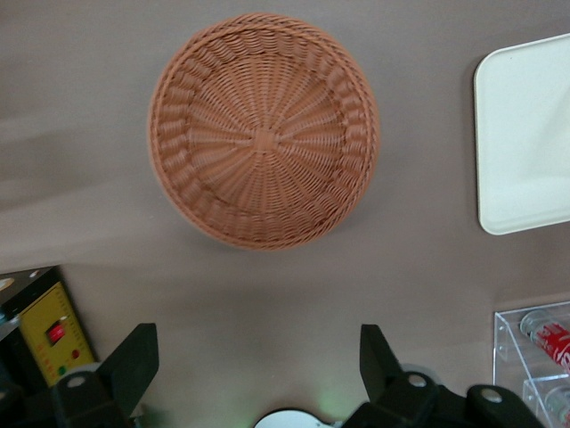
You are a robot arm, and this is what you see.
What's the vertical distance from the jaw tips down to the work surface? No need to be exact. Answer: 14 inches.
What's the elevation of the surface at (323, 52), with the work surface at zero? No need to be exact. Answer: 2 inches.
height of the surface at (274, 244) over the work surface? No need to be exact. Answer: 2 inches.
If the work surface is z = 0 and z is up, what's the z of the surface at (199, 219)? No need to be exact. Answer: 2 inches.
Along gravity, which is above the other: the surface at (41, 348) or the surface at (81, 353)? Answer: The surface at (41, 348).
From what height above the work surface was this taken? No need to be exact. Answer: 20 inches.
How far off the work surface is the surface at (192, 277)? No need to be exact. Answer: 0 inches.
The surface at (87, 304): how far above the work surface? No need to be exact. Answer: 0 inches.
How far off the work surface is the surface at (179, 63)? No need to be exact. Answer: 2 inches.
